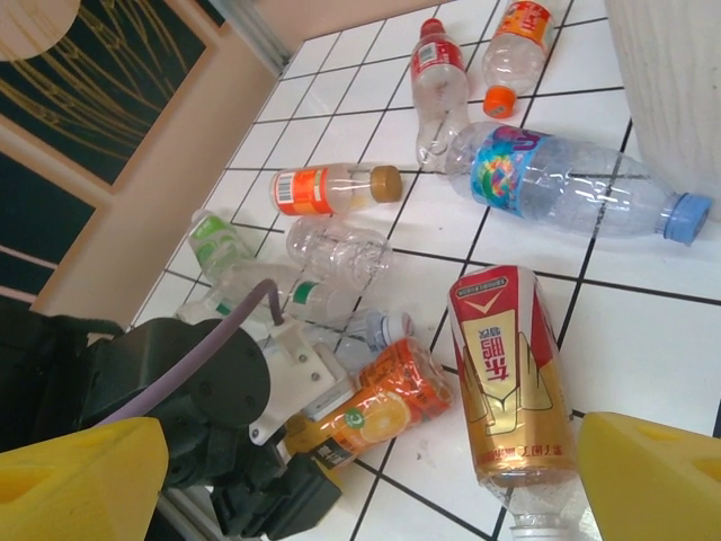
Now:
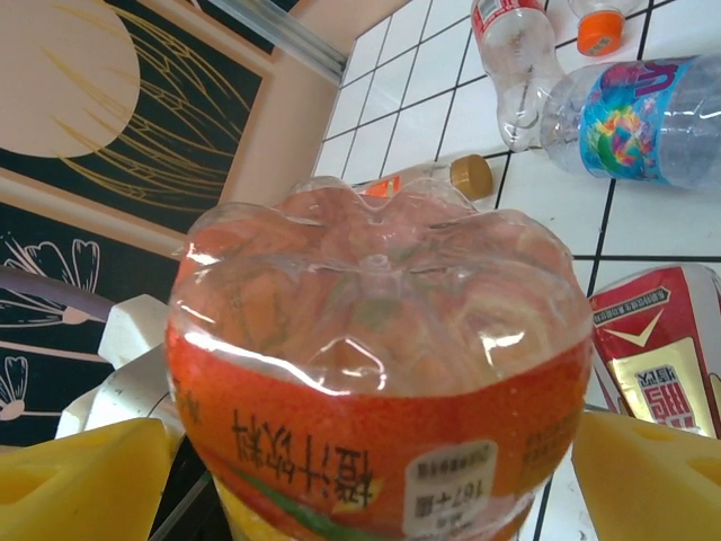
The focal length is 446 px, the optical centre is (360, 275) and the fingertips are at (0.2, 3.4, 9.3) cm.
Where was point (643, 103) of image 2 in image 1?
[516, 156]
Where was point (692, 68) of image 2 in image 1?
[547, 141]
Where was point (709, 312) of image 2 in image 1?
[527, 298]
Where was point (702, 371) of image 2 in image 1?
[516, 330]
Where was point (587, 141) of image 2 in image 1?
[477, 173]
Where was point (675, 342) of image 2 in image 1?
[504, 311]
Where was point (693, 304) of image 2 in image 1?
[519, 290]
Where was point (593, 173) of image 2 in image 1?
[476, 198]
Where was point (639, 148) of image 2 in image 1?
[508, 185]
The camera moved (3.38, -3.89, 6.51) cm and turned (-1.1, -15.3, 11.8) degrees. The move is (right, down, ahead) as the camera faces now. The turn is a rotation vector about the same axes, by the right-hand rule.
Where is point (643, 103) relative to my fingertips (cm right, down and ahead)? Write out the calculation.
Same point in image 1: (516, 156)
Lens distortion: small
Without the rotation = (516, 156) rotated by (1.1, 15.3, -11.8) degrees = (633, 83)
Parallax in y = 83 - 103 = -20 px
Pixels from centre = 83 - 275 = -192 px
Depth = (focal length * move down - pixels from centre * move ahead) / parallax = (446 * (-3.89) - (-192) * 6.51) / (-20) = (-1734.94 - (-1249.92)) / (-20) = -485.02 / (-20) = 24.3 cm
Right of the camera: about 15.7 cm
Down from the camera: about -9.5 cm
Offset = (right, down, depth) - fingertips = (15.7, -9.5, 24.3) - (0.2, 3.4, 9.3) = (15.5, -12.9, 15.0) cm
Between the fingers? no
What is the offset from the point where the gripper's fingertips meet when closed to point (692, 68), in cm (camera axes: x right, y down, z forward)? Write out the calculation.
Same point in image 1: (547, 141)
Lens distortion: small
Without the rotation = (547, 141) rotated by (1.1, 15.3, -11.8) degrees = (669, 54)
Parallax in x = 669 - 692 = -23 px
Pixels from centre = 669 - 360 = 309 px
Depth = (focal length * move right - pixels from centre * move ahead) / parallax = (446 * 3.38 - 309 * 6.51) / (-23) = (1507.48 - 2011.59) / (-23) = -504.11 / (-23) = 21.9 cm
Right of the camera: about 16.6 cm
Down from the camera: about -10.3 cm
Offset = (right, down, depth) - fingertips = (16.6, -10.3, 21.9) - (0.2, 3.4, 9.3) = (16.4, -13.7, 12.6) cm
Between the fingers? no
